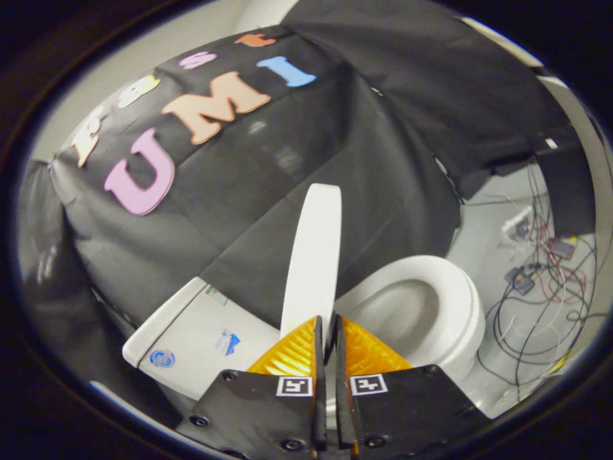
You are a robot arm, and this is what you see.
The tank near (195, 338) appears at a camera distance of 0.306m.
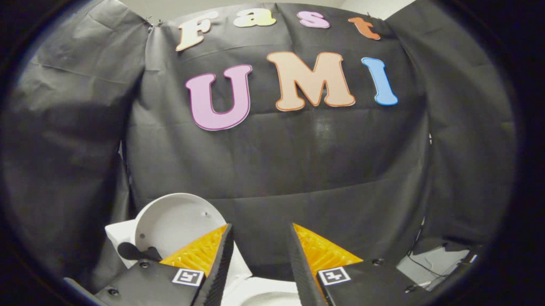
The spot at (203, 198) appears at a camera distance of 0.652m.
